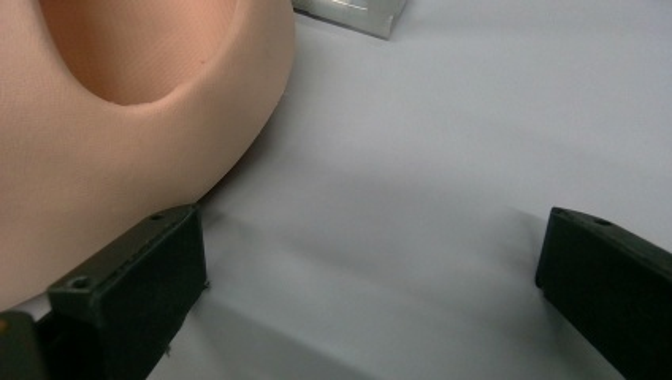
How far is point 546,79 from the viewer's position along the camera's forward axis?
13.4cm

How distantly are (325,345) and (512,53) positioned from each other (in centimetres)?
13.3

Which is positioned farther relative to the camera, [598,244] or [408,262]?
[408,262]

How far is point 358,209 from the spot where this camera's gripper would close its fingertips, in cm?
0.1

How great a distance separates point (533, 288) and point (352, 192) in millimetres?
61

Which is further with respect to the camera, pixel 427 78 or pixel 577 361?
pixel 427 78

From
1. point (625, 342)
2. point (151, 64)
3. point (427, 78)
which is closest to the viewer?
point (625, 342)

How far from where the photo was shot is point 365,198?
0.375 ft

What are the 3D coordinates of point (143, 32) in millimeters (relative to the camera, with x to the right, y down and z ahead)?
(-63, -52, 113)

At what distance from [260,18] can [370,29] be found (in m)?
0.064

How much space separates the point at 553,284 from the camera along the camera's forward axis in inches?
3.17

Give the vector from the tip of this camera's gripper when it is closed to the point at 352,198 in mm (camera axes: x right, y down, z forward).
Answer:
(-3, -4, 2)

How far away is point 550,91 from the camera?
13.2 cm

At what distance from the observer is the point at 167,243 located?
0.071 meters

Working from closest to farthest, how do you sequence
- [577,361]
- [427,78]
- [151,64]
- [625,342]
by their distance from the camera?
[625,342], [577,361], [151,64], [427,78]

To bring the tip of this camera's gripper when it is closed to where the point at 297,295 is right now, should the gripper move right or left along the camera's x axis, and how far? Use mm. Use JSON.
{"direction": "left", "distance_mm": 20}

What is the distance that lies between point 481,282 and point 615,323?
38 mm

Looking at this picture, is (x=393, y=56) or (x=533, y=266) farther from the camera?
(x=393, y=56)

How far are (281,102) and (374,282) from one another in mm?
76

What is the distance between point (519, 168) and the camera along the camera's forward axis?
0.118m

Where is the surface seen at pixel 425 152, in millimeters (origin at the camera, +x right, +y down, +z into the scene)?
(32, -13, 121)

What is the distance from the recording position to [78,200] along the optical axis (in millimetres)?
84

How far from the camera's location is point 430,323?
0.098 m

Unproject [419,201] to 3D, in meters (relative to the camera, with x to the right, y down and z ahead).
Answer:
(0.027, 0.004, 0.113)

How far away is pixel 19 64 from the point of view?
0.236ft

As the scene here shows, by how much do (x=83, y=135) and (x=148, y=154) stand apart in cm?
1.4

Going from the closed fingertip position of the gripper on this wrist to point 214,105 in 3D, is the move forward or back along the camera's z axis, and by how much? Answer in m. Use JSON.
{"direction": "back", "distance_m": 0.021}
